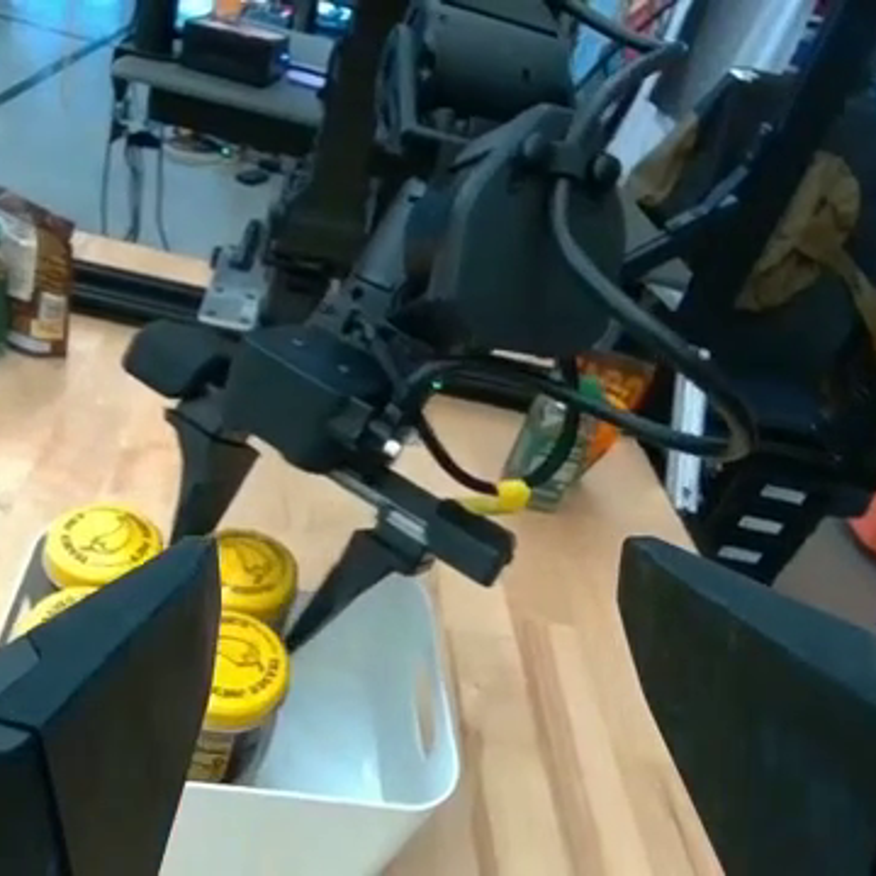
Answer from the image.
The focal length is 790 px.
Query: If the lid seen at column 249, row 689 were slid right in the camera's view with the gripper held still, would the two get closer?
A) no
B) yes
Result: B
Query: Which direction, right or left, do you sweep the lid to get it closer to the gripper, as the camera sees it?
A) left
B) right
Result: B
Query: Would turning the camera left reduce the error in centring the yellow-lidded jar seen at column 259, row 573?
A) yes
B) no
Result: A
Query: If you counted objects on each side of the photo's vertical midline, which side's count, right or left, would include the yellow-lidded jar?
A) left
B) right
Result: A
